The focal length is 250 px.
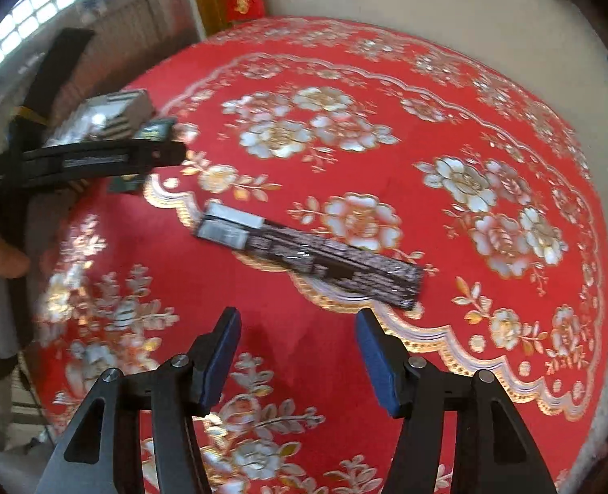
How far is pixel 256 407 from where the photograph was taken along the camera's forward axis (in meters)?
0.11

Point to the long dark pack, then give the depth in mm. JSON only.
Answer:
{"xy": [312, 255], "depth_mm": 138}

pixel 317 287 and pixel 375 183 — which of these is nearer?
pixel 317 287

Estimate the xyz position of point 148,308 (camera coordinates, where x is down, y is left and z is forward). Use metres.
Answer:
(0.040, 0.101, 0.136)

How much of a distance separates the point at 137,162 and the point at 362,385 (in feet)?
0.57

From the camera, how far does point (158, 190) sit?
178 millimetres

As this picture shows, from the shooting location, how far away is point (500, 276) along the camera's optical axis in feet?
0.43

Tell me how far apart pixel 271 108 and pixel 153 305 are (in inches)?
7.92

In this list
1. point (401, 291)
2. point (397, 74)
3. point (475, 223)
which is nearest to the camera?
point (401, 291)

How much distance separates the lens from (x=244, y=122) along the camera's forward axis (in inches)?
8.15

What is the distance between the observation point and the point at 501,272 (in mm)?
133

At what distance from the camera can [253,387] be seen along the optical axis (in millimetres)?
115

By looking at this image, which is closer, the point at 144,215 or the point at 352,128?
the point at 144,215

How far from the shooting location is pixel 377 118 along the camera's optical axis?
203 mm

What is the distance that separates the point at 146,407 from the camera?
0.06 m

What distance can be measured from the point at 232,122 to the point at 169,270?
15.0cm

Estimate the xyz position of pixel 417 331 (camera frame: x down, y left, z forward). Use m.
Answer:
(0.047, -0.064, 0.123)

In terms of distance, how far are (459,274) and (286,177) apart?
135 millimetres
